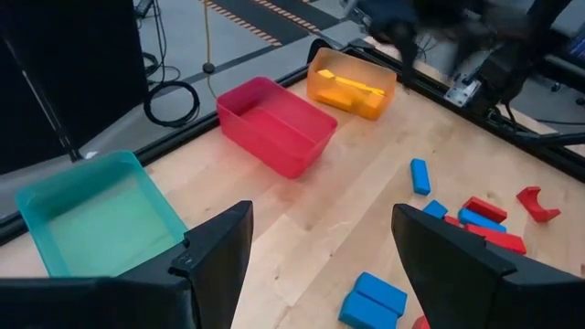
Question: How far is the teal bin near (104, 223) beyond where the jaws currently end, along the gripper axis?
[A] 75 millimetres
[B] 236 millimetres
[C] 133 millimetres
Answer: [B]

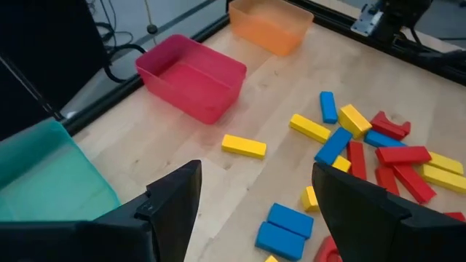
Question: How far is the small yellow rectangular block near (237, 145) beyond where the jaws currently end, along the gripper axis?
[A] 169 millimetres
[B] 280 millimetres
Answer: [B]

